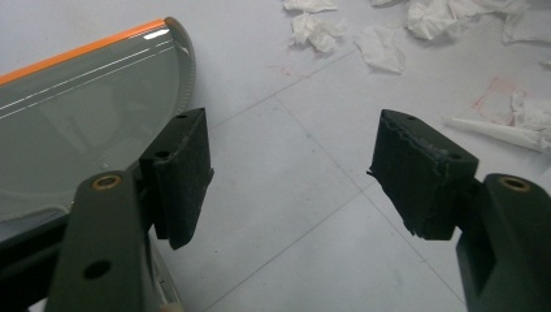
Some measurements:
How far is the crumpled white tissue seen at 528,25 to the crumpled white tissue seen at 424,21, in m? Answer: 0.095
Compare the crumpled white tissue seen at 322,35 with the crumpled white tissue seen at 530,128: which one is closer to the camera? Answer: crumpled white tissue seen at 530,128
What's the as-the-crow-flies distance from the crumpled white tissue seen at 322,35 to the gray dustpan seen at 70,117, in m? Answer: 0.201
